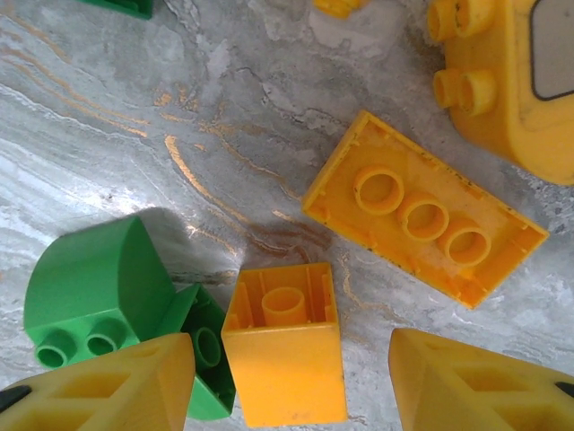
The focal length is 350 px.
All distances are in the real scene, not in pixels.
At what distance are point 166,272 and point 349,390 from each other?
0.288ft

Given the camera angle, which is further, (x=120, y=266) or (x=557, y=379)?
(x=120, y=266)

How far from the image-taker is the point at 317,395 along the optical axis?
0.100m

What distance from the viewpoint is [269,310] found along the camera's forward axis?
100 mm

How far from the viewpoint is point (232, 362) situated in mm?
97

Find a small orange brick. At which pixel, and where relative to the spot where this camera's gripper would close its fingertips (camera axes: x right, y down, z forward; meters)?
(285, 360), offset (-0.002, 0.004, 0.002)

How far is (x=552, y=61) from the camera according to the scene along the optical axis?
0.210 feet

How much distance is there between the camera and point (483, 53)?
2.78 inches

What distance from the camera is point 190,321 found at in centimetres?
11.8

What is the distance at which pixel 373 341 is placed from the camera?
0.435ft

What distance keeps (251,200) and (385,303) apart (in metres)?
0.060

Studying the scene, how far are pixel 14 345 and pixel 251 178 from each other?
0.122 metres

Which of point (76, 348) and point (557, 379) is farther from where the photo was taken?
point (76, 348)

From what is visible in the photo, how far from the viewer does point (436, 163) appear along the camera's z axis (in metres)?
0.091

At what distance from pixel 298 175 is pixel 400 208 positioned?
3.2 cm

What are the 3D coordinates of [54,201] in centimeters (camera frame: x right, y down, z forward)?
(-7.7, -0.5, 11.4)

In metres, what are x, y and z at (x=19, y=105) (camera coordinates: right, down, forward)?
(-0.079, -0.033, 0.102)

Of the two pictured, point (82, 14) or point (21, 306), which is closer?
point (82, 14)

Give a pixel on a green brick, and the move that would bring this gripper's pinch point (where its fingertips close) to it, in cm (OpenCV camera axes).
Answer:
[94,283], offset (-5.6, -1.6, 0.5)
